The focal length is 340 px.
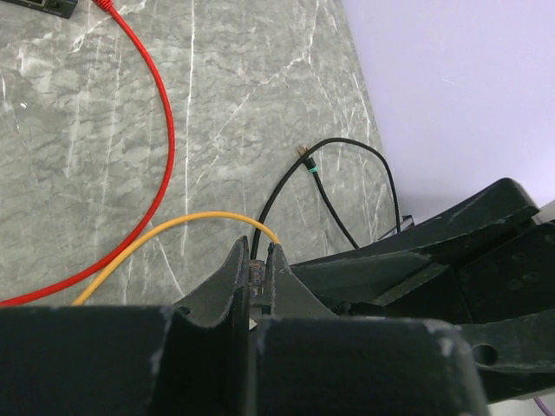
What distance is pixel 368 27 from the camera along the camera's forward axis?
2.188 feet

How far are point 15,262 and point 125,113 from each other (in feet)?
0.497

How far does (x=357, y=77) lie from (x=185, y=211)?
0.482 meters

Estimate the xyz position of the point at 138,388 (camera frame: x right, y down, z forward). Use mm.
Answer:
(-12, 15, 29)

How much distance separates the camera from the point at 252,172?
0.411 metres

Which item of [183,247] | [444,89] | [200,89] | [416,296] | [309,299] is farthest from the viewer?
[444,89]

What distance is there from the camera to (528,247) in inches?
5.85

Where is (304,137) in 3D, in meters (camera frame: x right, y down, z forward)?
(0.042, -0.107, 0.499)

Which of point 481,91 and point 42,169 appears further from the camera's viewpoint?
point 481,91

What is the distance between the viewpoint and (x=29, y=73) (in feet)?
0.850

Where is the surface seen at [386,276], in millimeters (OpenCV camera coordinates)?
(56, 34, 173)

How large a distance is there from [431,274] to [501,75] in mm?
536

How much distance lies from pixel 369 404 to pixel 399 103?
28.23 inches

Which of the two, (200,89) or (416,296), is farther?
(200,89)

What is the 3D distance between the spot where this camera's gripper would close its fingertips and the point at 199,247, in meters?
0.206

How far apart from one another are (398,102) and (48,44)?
23.03 inches

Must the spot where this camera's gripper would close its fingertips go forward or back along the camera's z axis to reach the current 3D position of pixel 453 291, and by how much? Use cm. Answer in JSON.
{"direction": "forward", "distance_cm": 2.1}

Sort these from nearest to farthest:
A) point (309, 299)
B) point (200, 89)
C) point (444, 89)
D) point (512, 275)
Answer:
1. point (309, 299)
2. point (512, 275)
3. point (200, 89)
4. point (444, 89)

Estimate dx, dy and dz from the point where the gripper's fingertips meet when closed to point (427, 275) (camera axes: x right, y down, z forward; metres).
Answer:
(0.085, 0.016, 0.027)

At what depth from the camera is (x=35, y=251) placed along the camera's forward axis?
0.796 feet

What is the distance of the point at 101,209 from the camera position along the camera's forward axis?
280 mm

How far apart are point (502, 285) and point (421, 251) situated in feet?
0.125

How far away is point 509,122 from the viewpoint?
0.560 metres

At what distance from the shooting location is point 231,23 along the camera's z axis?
0.429 meters

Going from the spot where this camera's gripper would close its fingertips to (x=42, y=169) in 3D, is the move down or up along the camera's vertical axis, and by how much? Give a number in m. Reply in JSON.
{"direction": "up", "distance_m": 0.049}

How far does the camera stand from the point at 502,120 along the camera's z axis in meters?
0.566

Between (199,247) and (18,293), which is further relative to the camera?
(199,247)
